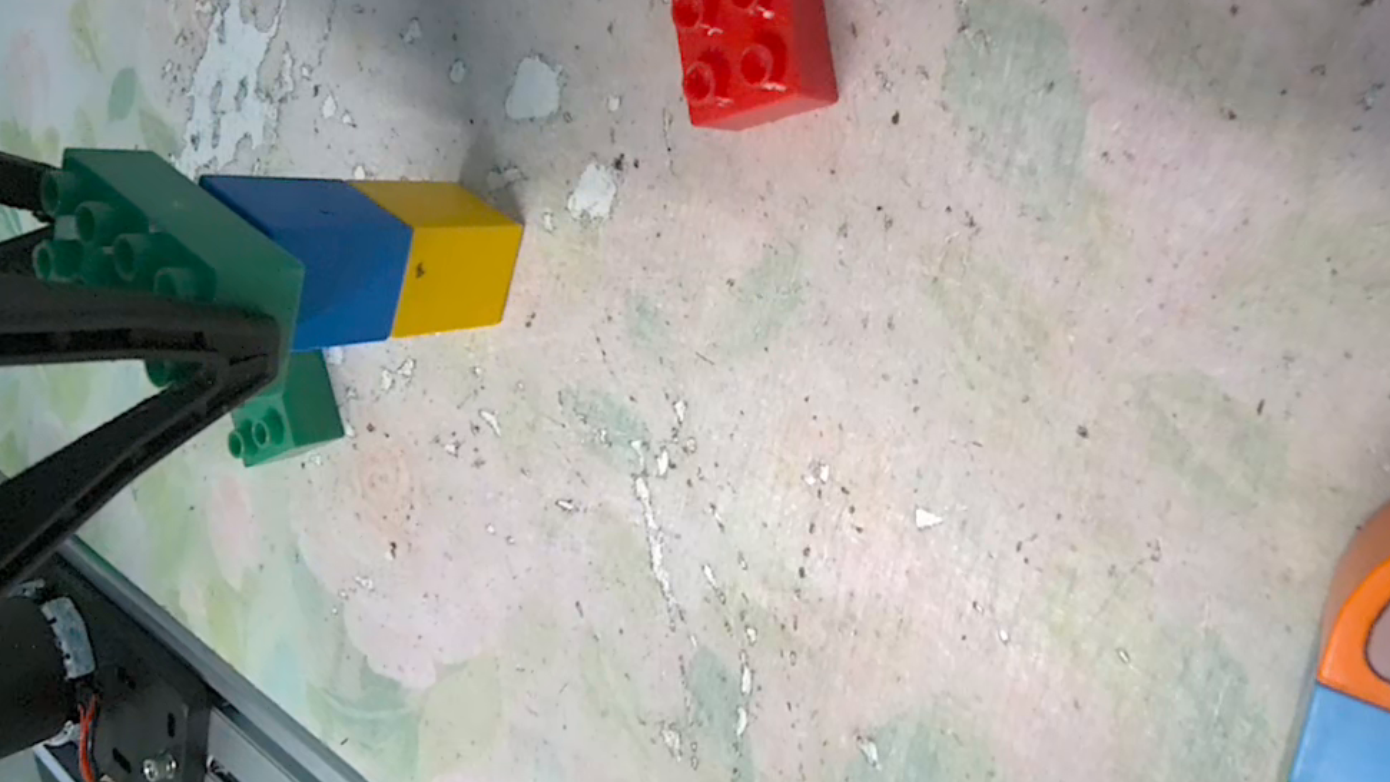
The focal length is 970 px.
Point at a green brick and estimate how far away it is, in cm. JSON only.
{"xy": [292, 420], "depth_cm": 33.2}
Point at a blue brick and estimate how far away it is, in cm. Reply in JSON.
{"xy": [321, 216], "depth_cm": 24.5}
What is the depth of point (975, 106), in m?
0.22
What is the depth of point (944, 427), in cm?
23.4
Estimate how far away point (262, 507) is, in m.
0.38
